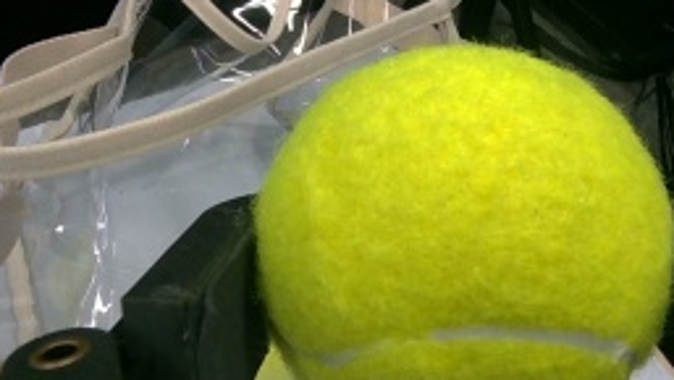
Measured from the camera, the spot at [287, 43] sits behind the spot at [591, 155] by 337 millimeters.
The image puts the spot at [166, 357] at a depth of 69 millimeters.
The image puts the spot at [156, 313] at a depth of 68 millimeters.
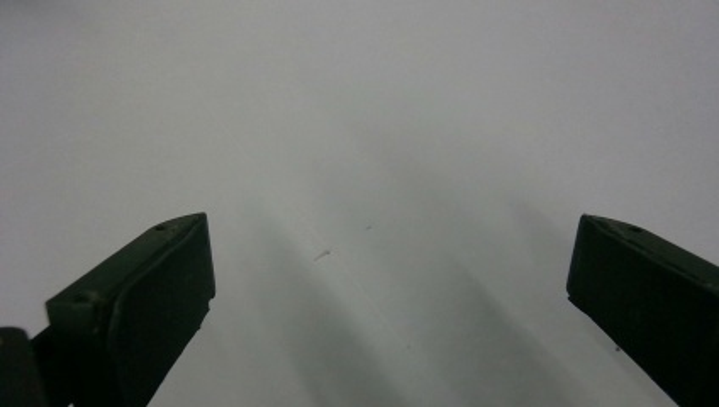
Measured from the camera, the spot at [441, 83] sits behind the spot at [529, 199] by 27 millimeters.
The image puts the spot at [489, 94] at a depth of 163 millimeters.
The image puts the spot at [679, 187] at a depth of 138 millimeters.
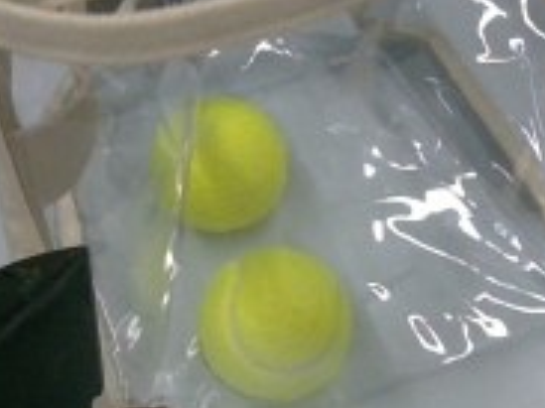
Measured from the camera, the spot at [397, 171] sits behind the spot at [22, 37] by 233 millimeters.
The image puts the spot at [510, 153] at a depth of 364 millimeters.
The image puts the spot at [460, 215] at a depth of 347 millimeters.
